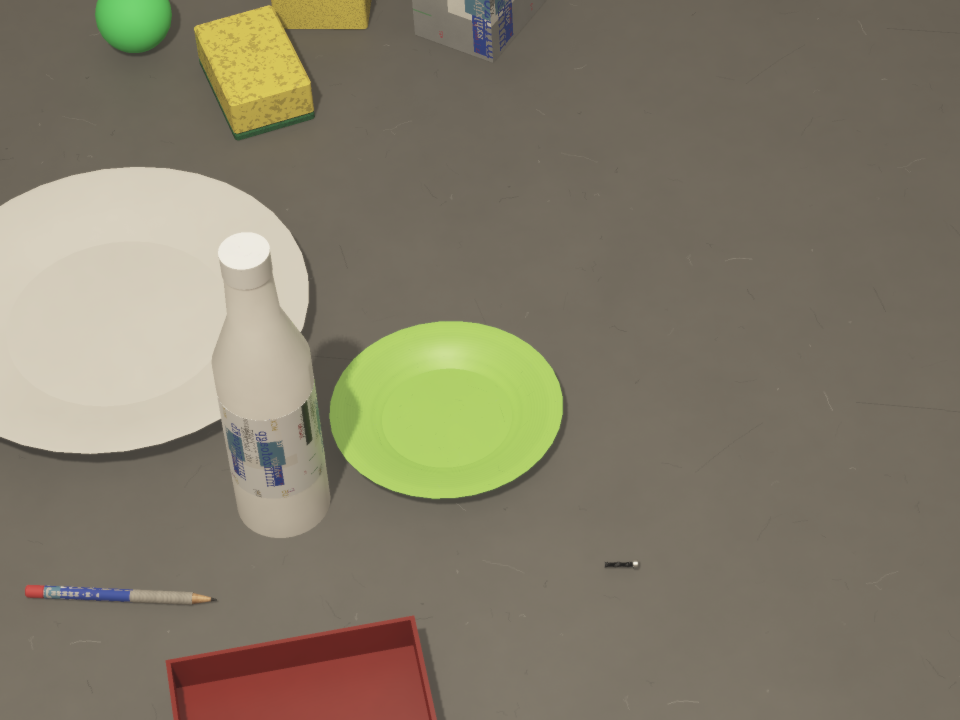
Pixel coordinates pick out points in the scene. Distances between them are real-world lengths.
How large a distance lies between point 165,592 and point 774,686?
0.380m

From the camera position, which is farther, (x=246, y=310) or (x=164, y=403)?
(x=164, y=403)

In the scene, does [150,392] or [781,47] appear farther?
[781,47]

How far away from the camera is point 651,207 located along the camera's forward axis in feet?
6.236

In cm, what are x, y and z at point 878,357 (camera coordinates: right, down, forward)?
(26.4, -0.2, 179.8)

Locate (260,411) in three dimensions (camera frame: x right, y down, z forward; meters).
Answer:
(-0.132, 0.031, 1.628)

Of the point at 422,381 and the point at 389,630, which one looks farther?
the point at 422,381

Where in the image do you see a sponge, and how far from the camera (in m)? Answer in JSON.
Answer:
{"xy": [254, 72], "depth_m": 1.959}

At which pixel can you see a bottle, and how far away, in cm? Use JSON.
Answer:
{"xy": [267, 399], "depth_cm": 162.0}

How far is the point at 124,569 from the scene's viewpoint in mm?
1708

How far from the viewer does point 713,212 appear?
6.216 feet

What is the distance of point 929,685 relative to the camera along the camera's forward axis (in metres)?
1.622

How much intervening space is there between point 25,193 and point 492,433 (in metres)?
0.394

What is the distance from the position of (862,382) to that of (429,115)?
1.299 feet

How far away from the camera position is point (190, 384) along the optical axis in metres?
1.802

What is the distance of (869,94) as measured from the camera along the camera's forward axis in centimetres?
196.7

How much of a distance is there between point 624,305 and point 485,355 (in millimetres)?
107

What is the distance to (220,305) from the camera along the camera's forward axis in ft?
6.074

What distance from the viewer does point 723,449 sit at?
1751 millimetres
